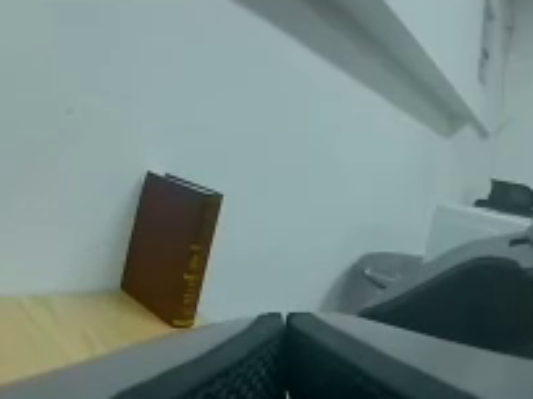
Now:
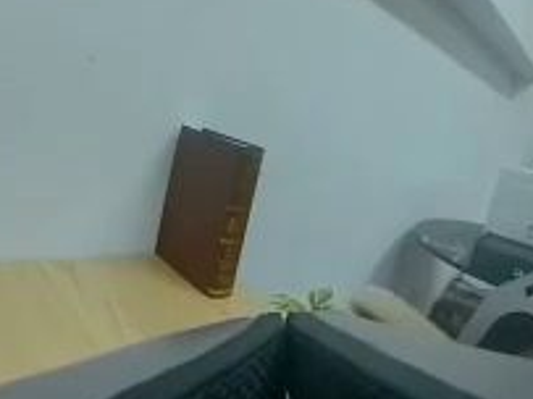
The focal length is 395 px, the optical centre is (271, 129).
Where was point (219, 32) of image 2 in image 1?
[181, 87]
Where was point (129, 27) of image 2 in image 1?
[103, 83]
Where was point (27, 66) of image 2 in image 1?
[11, 118]
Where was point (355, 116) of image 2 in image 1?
[302, 160]
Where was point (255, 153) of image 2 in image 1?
[215, 198]
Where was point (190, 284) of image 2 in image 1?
[156, 316]
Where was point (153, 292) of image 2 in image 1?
[123, 324]
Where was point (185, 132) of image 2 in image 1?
[150, 177]
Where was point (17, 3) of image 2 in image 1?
[4, 60]
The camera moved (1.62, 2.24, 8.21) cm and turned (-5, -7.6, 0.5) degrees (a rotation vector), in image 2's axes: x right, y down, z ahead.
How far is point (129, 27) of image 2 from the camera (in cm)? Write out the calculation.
Same point in image 1: (103, 83)
Lens distortion: too large to triangulate
Estimated depth ~ 54.5 cm
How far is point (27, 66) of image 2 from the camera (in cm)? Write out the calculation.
Same point in image 1: (11, 118)
Lens distortion: too large to triangulate
Estimated depth ~ 45.7 cm
